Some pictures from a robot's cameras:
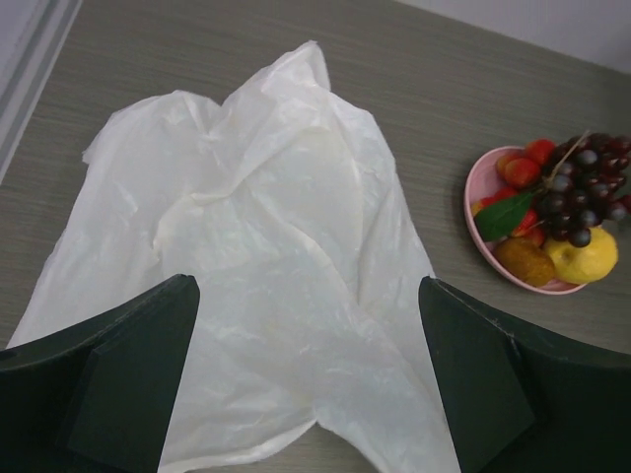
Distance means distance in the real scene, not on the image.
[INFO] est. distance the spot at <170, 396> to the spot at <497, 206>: 418 mm.
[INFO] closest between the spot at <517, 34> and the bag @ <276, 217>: The bag @ <276, 217>.
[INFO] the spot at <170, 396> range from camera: 122 mm.
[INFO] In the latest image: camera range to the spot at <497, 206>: 442 mm.
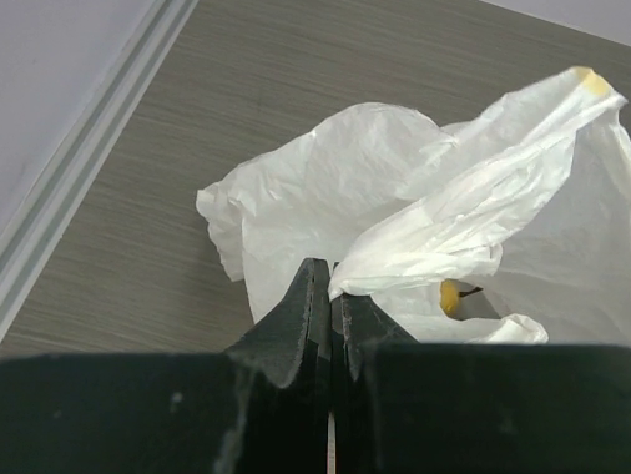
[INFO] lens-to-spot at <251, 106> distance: 508 mm.
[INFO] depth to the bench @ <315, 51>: 554 mm.
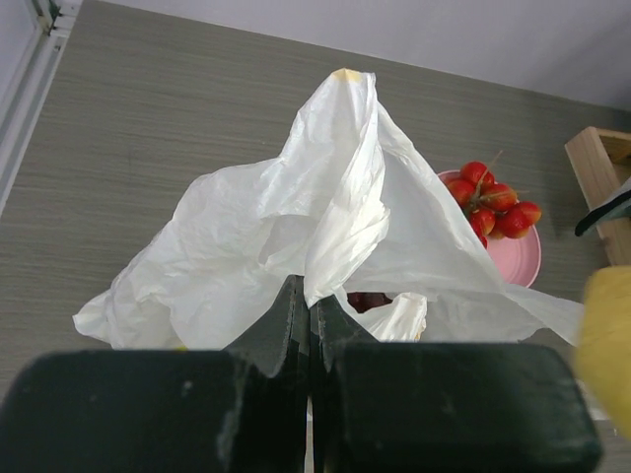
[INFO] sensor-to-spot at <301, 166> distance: 155 mm.
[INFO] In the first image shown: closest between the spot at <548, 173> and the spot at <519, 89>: The spot at <548, 173>.
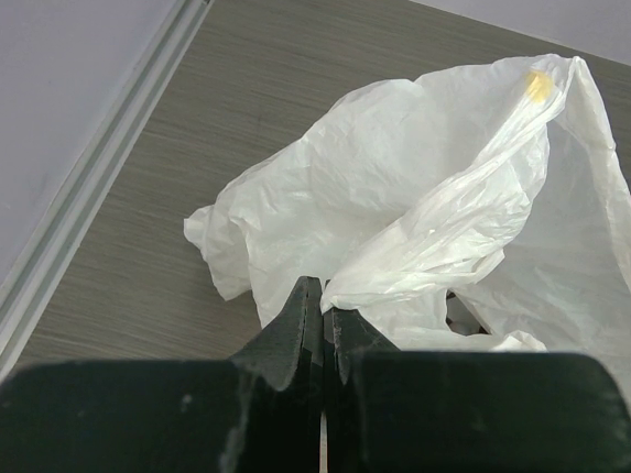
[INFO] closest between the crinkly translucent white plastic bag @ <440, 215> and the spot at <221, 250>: The crinkly translucent white plastic bag @ <440, 215>.
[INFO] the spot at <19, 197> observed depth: 423 mm.
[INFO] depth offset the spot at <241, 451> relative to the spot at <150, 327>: -348 mm.
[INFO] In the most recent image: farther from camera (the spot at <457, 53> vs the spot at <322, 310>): The spot at <457, 53>.
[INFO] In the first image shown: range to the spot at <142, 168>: 323 mm.
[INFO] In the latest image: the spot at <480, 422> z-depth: 31 mm.
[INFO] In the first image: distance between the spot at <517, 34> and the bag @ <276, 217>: 570 mm.
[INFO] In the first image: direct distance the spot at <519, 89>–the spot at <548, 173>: 226 mm.
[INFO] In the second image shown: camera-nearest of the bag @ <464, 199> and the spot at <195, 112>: The bag @ <464, 199>.
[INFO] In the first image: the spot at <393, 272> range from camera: 341 mm.
